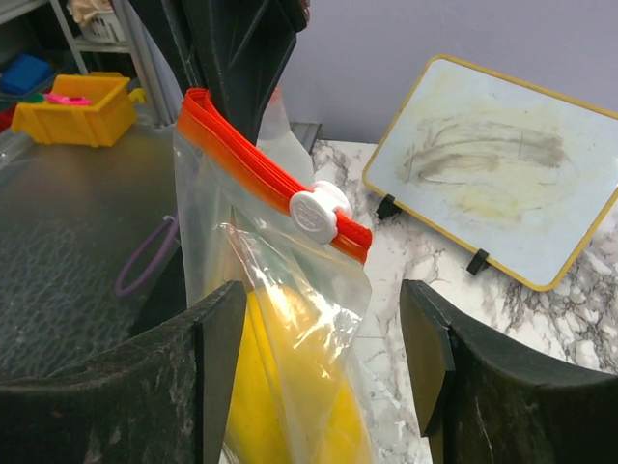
<question>Which side of the fingers is the zipper on, and how far over in m? Roughly is fine.</question>
<answer>0.04 m to the left</answer>
<question>Find the distance between the white slider and the camera. In m, please. Roughly is fine.</question>
<answer>around 0.12 m</answer>
<question>Approach-axis distance from fingertips to the zipper, please. In m, please. Roughly is fine.</question>
<answer>around 0.04 m</answer>
